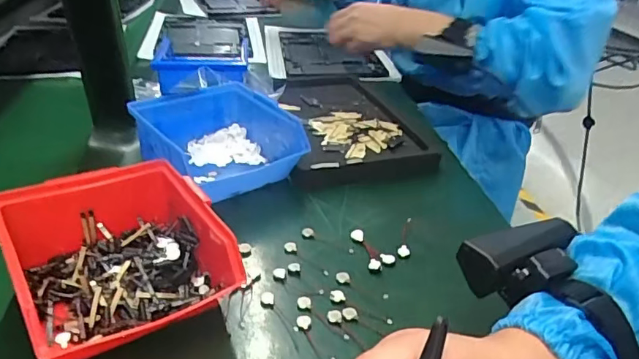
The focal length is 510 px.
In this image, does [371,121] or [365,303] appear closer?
[365,303]

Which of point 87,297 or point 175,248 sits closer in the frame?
point 87,297

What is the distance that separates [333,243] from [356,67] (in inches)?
16.61

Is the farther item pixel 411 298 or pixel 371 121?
pixel 371 121

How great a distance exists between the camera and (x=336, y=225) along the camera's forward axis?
0.435m

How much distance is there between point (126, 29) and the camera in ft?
3.087

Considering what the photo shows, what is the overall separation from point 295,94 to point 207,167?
0.639 ft

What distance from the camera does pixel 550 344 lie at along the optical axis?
253 mm

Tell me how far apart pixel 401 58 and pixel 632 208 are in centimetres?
52.5

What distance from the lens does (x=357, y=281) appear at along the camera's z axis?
1.232ft

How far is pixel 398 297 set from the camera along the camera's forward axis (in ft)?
1.186

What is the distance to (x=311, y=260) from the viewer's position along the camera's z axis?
1.295ft

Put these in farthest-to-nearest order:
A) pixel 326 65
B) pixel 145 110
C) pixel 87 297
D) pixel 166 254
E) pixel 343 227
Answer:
pixel 326 65 > pixel 145 110 > pixel 343 227 > pixel 166 254 > pixel 87 297

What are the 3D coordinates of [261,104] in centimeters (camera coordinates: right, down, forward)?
(-5.8, -7.5, 51.3)

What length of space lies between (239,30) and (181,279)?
0.679 meters

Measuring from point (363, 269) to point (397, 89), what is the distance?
386 millimetres

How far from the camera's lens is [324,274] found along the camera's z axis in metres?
0.380

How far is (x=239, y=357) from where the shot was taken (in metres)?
0.317

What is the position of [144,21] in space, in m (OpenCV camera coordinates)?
(-0.322, -0.290, 0.944)

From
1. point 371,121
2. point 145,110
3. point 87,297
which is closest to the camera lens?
point 87,297

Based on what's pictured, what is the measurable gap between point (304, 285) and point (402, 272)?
3.03 inches

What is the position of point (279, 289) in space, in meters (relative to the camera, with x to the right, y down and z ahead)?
(-0.029, 0.079, 0.366)

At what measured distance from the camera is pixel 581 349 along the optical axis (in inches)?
9.98
